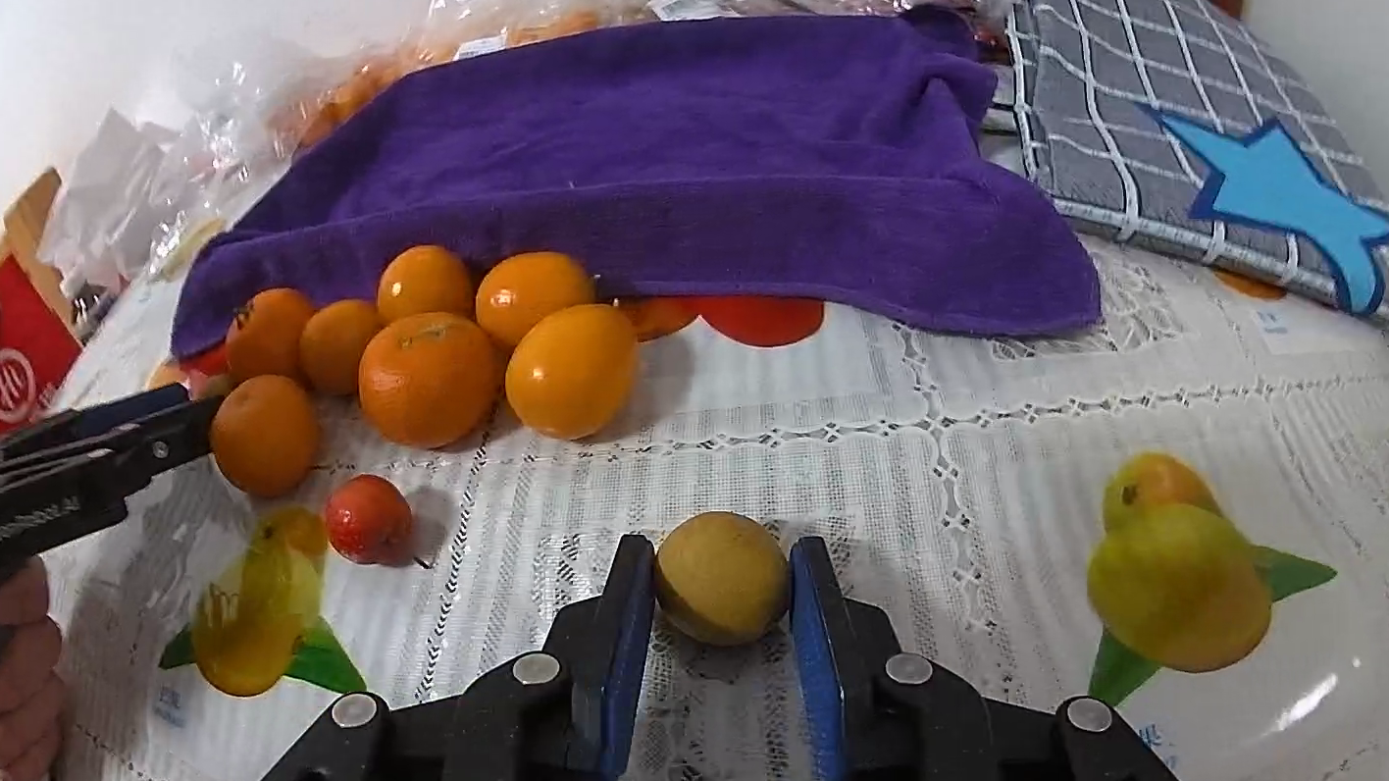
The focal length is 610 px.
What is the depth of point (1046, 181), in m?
0.190
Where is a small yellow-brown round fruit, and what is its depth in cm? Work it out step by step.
Position in the image: (723, 585)
Opposite edges: (656, 578), (789, 578)
Size in pixels = 789 - 656 = 133 px
True size ≈ 2.4 cm
Depth = focal length * true size / size in pixels = 610 * 2.4 / 133 = 11.0 cm
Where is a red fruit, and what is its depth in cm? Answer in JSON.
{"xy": [364, 514], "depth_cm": 12.8}
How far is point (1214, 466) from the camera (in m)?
0.125
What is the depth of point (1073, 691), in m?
0.097
